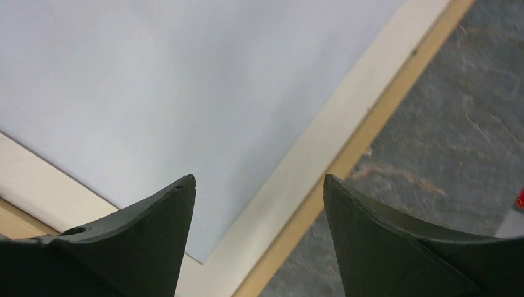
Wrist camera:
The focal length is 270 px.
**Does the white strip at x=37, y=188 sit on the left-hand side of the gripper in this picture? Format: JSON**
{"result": true}

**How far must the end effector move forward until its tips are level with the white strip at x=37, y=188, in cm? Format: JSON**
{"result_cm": 2}

